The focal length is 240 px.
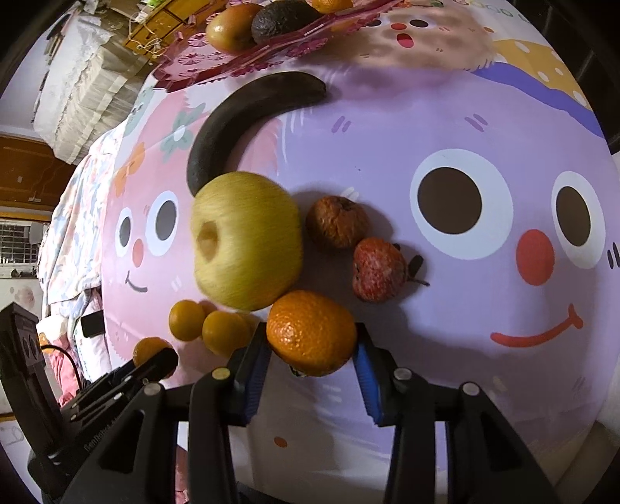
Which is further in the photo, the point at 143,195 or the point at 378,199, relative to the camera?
the point at 143,195

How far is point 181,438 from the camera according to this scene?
0.21 meters

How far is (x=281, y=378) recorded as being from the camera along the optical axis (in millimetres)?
153

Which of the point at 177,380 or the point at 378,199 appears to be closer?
the point at 378,199

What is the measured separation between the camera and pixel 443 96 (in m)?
0.11

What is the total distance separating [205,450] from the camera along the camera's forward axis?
1.69 inches

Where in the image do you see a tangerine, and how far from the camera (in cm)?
(311, 332), 9.8 cm

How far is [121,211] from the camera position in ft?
0.84

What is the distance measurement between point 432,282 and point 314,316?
2.71 inches

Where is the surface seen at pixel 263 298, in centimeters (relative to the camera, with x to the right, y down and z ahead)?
(-2.2, 1.4, 10.8)

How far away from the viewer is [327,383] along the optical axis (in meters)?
0.14

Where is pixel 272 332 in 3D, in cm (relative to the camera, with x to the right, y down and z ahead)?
(-1.8, 3.0, 10.4)

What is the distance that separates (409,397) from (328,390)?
8.8 cm

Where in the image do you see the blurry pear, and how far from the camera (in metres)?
[246, 241], 0.095 metres

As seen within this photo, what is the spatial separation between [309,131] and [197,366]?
217mm

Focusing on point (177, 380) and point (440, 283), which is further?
point (177, 380)

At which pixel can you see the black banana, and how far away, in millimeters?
(248, 116), 150 millimeters

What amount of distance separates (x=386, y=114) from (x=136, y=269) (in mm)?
296

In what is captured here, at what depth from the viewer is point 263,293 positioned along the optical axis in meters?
0.10

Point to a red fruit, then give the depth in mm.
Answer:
(378, 270), 105 mm

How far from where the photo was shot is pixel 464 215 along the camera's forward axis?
0.11 metres
